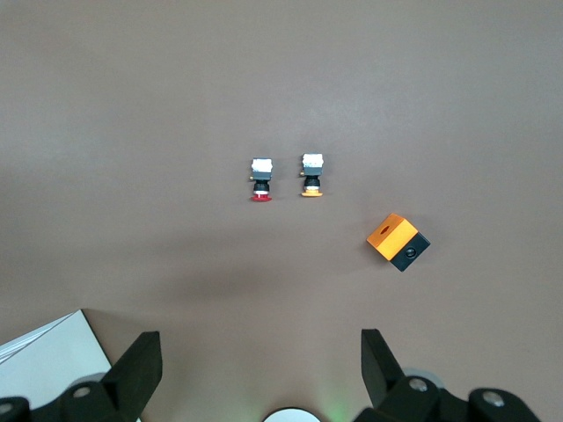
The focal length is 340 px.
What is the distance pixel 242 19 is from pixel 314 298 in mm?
536

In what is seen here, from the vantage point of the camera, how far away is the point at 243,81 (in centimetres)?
61.6

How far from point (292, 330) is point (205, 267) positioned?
0.215 meters

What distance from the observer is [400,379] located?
0.113m

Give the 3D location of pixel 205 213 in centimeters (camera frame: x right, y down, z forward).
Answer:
(-14.9, 0.2, 65.0)

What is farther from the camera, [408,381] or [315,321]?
[315,321]

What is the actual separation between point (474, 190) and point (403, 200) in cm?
13.7

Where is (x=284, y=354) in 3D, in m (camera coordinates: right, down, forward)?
(0.002, 0.290, 0.692)

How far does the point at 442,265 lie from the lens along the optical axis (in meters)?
0.664

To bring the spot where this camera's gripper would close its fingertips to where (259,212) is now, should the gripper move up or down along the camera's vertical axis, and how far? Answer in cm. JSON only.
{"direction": "up", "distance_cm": 6.0}

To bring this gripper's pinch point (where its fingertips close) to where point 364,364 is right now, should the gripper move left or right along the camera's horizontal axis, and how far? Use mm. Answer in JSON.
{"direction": "right", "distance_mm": 46}

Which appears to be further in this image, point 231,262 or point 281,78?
point 231,262

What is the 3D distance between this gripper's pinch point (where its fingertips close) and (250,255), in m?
0.502

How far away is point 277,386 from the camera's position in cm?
70.2

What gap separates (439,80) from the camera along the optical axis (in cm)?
61.4

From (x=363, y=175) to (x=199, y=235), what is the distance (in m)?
0.333

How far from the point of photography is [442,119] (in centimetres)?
62.4

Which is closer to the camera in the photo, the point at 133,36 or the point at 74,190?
the point at 133,36

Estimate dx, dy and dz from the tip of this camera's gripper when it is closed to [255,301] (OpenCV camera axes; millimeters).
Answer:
(-45, 116, 512)

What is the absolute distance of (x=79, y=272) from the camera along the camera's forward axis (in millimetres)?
667

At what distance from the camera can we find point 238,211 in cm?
65.0

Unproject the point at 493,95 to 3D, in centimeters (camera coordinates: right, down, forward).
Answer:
(38.3, -21.4, 61.7)

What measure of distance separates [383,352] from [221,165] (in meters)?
0.552

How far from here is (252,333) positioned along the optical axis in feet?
2.249

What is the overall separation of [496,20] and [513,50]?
0.200 feet
